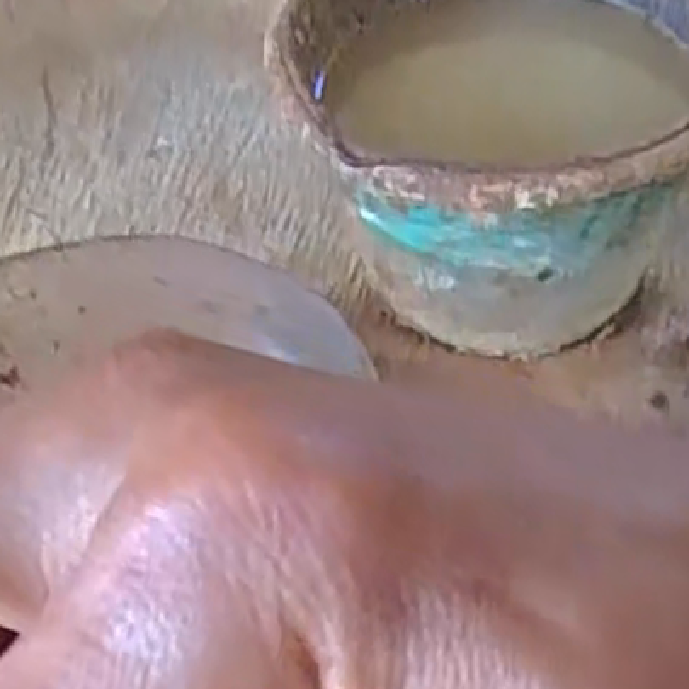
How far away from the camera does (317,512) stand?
0.371 ft

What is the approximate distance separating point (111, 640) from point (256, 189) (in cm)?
70.9

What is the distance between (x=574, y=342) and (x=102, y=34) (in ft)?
1.570

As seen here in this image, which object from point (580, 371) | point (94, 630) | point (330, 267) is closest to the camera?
point (94, 630)

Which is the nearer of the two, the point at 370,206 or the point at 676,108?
the point at 370,206

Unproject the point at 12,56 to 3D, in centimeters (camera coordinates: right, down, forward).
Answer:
(-25.1, -21.8, 94.5)

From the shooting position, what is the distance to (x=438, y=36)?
2.457 ft

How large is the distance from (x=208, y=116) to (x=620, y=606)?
78.9 cm

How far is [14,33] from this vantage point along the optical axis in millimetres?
972

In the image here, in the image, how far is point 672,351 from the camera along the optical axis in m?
0.694

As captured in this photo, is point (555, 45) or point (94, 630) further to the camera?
point (555, 45)

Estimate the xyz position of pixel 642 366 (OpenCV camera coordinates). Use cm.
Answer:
(16.6, 1.2, 68.4)

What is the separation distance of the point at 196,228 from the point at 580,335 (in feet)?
0.868

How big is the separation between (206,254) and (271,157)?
252 millimetres

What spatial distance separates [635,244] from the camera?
2.058 feet

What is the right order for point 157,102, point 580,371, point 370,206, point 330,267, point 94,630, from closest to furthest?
point 94,630 < point 370,206 < point 580,371 < point 330,267 < point 157,102

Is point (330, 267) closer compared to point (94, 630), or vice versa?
point (94, 630)

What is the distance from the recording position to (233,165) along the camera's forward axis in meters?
0.837

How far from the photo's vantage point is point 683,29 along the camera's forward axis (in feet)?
2.261

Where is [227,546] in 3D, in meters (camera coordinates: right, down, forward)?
(-0.010, 0.018, 0.112)

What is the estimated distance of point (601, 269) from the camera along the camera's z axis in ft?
2.086

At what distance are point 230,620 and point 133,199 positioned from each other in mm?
741

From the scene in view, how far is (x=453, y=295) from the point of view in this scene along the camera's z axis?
652mm
